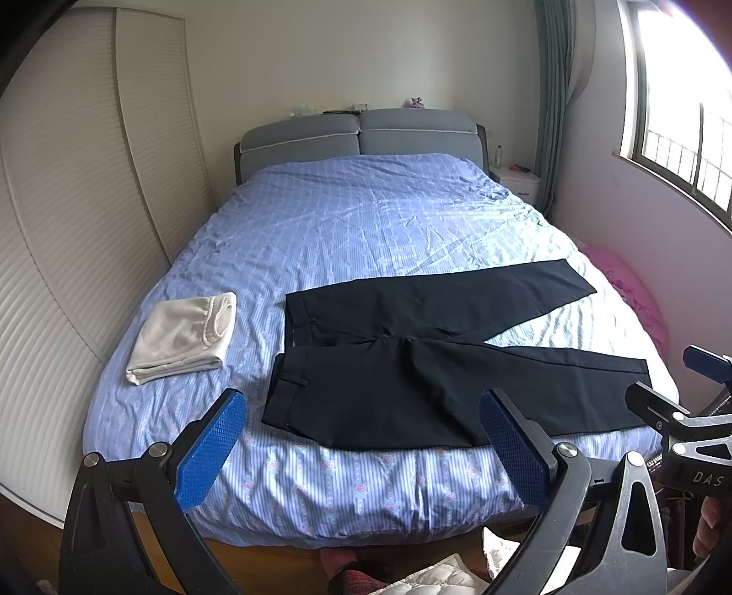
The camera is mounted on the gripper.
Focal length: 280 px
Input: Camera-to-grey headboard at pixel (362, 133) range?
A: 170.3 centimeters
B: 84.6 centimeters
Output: A
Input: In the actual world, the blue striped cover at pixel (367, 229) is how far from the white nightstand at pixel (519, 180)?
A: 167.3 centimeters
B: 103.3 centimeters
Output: A
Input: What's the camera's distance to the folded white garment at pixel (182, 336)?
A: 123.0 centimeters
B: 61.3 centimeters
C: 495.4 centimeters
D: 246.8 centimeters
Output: B
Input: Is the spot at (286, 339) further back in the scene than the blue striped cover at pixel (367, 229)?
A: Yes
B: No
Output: B
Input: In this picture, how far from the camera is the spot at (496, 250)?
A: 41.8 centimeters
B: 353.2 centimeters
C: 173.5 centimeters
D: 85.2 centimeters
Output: D
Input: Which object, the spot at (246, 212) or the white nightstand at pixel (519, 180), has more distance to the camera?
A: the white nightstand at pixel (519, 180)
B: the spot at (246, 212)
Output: A
